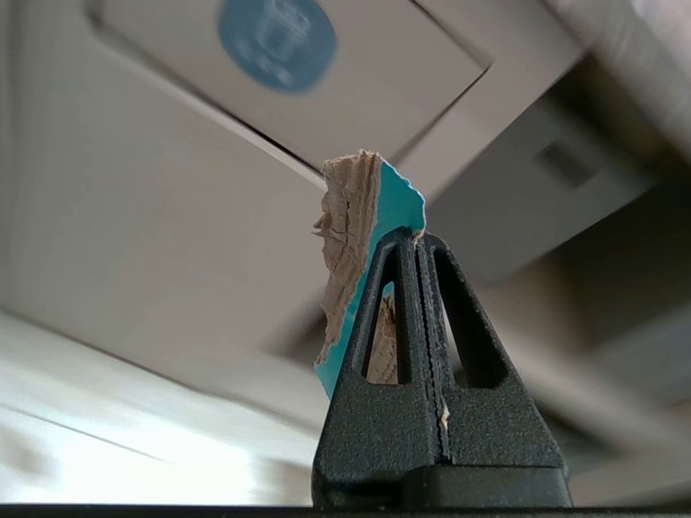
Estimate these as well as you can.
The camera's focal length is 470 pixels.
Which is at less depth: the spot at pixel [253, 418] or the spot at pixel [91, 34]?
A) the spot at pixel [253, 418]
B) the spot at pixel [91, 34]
B
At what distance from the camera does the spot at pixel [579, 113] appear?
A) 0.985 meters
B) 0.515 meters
B
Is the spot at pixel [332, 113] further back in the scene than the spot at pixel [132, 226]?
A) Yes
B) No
B
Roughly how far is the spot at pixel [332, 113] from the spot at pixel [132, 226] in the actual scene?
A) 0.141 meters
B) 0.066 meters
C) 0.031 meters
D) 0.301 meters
D
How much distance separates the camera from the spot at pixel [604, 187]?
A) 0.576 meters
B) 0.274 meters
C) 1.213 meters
A
